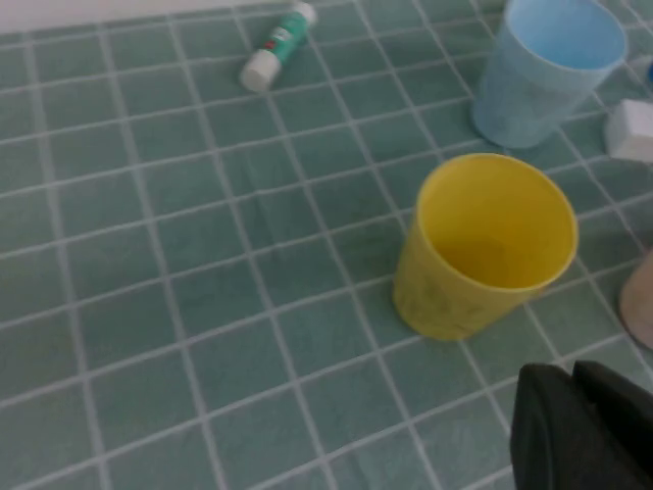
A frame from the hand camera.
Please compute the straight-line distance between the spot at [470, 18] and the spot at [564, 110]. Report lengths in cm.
18.4 cm
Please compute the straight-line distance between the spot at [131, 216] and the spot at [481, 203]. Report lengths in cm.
20.7 cm
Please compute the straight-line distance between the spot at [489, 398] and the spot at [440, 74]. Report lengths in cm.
27.4 cm
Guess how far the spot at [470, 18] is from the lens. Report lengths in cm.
55.3 cm
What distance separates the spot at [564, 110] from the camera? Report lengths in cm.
41.1 cm
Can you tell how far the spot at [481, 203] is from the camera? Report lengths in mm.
333 mm
